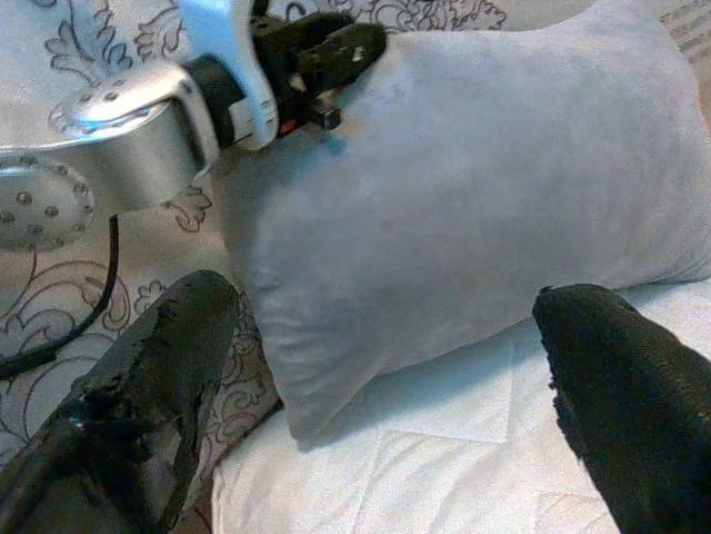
**Find the depth of the spot at <601, 126>. I need it in inches. Format: JSON**
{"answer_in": 11.4}

**Is it the case that the spot at <437, 512> lies farther from the camera than the spot at <561, 399>? Format: JSON**
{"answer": true}

**What's the spatial distance between the spot at <488, 448> and the spot at <561, 399>, in inches? Format: JSON**
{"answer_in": 9.1}

**Camera distance of the spot at <469, 269>, in inches? Format: JSON**
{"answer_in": 10.9}

**The spot at <157, 424> or the spot at <488, 448>, which one's closer? Format: JSON**
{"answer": "spot at <157, 424>"}

**What's the straight distance from the spot at <437, 512> over to the spot at <469, 269>, in inches? Format: JSON**
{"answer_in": 5.8}

**How far is it from the spot at <259, 156> over to the spot at <157, 424>, in inches? Format: JSON**
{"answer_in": 9.1}

**What's the z-distance of the spot at <259, 156> from the camera, in inches? Format: JSON**
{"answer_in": 10.8}

